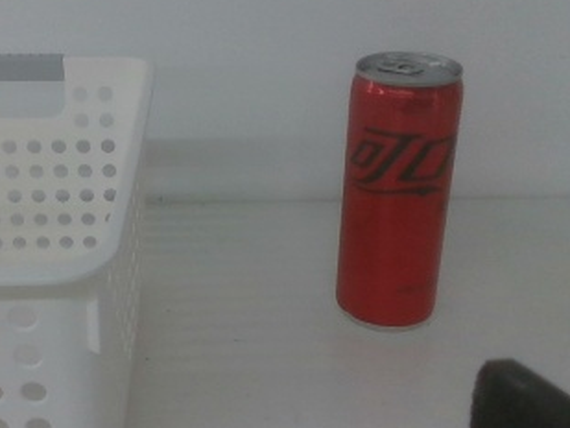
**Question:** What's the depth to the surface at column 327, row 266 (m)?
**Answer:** about 0.559 m

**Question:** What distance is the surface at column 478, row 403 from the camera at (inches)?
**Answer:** about 4.7 in

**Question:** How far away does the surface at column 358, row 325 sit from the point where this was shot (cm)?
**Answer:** about 49.6 cm

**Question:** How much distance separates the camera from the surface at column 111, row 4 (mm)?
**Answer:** about 571 mm

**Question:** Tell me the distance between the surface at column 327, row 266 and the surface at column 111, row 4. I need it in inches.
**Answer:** about 9.2 in

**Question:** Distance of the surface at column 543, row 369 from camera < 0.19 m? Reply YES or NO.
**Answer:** NO

